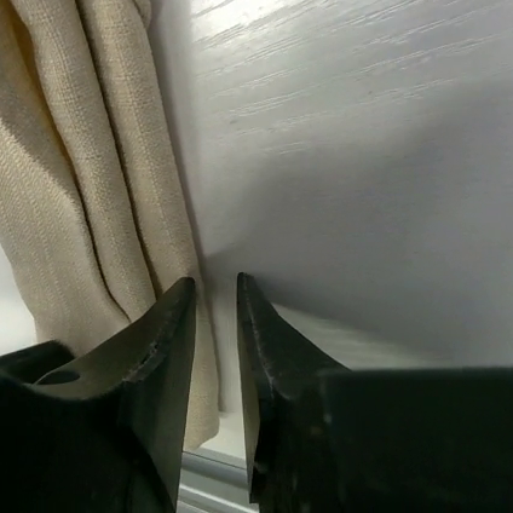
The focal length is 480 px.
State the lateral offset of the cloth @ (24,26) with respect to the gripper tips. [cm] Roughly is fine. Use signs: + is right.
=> -5
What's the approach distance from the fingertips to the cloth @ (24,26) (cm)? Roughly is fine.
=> 4
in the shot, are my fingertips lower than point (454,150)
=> yes
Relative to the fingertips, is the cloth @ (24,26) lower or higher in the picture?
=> higher
